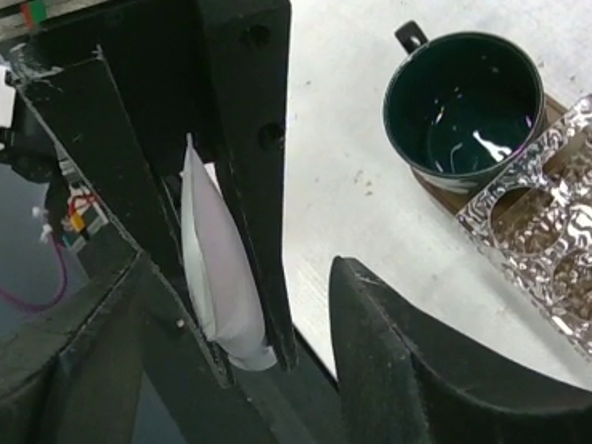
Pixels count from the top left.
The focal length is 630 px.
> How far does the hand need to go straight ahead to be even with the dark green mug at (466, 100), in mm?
243
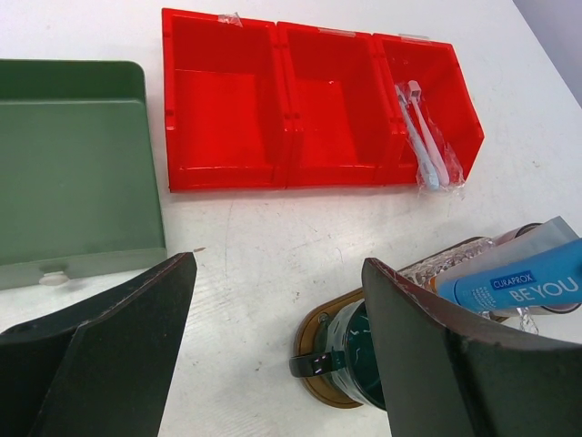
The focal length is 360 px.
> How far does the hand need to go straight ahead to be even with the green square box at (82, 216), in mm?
139
